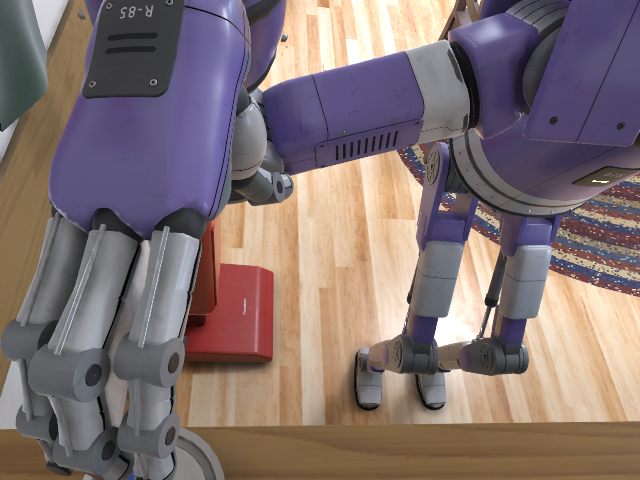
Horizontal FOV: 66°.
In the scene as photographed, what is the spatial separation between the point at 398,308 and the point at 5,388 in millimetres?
1190

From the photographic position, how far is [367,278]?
1.688 meters

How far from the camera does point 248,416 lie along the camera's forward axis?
1385 millimetres

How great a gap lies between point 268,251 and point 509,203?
40.58 inches

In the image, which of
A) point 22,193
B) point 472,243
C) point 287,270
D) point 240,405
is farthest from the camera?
point 472,243

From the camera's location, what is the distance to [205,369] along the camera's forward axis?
144.0 cm

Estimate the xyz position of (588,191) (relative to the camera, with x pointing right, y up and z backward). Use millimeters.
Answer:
(391, 71, -713)

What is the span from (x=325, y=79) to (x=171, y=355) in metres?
0.342

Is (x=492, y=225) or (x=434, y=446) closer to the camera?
(x=434, y=446)

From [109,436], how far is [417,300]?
85.7 centimetres

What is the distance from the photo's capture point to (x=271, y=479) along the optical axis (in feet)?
1.614

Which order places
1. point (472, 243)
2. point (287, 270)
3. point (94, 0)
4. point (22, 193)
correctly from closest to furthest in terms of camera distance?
point (94, 0), point (22, 193), point (287, 270), point (472, 243)

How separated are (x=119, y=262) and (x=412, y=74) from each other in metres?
0.351

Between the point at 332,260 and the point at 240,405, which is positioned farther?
the point at 332,260

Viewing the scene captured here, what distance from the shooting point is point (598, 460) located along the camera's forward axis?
0.548 metres

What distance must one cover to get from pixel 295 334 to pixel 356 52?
1493 millimetres

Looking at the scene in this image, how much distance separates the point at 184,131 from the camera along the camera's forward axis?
161 mm

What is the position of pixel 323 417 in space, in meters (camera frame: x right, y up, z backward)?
(0.010, -0.511, -1.412)

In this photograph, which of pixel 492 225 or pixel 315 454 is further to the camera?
pixel 492 225

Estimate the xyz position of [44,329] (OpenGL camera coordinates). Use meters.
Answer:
(-0.086, -0.028, -0.153)

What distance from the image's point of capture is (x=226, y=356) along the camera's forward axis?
1413 millimetres

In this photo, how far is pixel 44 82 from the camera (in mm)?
552

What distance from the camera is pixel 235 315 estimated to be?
1.464 metres
